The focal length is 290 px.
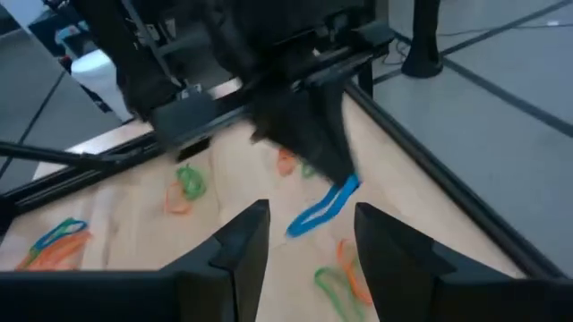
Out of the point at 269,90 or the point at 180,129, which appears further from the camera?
the point at 269,90

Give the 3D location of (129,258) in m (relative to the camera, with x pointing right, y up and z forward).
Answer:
(-0.241, -0.148, 0.441)

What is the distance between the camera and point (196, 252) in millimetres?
65

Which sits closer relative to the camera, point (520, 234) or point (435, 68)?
point (520, 234)

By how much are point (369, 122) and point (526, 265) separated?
294 millimetres

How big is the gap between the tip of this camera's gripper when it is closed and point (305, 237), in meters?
0.29

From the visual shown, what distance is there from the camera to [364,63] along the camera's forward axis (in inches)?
8.50

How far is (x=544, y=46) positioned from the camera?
1881 millimetres

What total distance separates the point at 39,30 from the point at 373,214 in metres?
2.76

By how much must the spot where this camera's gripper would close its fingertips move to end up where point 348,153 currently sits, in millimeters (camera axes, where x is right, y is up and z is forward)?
(32, 25, 89)

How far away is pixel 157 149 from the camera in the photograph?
0.60m

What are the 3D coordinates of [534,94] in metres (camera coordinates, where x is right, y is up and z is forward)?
(1.414, 0.387, 1.636)

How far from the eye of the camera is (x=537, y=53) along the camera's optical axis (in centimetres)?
185.9

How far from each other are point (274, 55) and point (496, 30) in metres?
2.68

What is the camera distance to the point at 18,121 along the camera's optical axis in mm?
2834

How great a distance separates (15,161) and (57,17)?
50.77 inches

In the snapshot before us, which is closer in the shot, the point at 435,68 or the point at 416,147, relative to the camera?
the point at 416,147

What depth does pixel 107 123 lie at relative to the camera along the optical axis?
92.59 inches

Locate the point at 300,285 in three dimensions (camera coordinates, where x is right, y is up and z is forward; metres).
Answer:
(0.016, -0.149, 0.348)

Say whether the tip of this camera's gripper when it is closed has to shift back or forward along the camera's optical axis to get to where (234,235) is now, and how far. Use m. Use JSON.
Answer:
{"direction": "back", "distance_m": 0.035}

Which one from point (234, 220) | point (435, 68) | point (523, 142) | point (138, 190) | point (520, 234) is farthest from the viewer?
point (435, 68)

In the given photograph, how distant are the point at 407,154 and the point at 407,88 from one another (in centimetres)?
174.0

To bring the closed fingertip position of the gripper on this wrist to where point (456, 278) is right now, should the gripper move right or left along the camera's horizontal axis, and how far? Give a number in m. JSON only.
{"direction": "right", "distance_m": 0.023}

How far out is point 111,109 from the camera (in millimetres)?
2256

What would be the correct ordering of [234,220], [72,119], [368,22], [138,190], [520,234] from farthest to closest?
1. [72,119]
2. [138,190]
3. [520,234]
4. [368,22]
5. [234,220]

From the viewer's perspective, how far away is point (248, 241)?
0.234ft

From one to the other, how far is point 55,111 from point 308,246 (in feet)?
11.14
